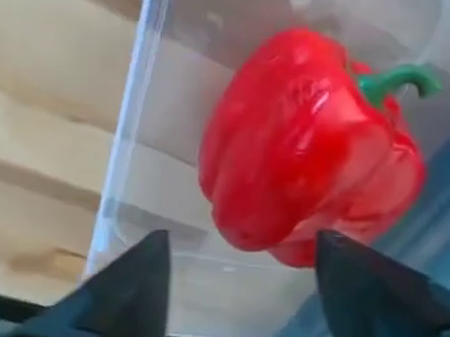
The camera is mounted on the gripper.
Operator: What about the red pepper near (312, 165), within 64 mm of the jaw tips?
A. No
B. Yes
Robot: B.
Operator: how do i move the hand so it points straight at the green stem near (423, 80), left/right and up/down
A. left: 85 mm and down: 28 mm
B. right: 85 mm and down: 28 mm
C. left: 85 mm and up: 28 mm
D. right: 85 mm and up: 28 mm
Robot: D.
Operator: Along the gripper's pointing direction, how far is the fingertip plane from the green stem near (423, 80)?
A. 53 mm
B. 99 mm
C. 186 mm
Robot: B.
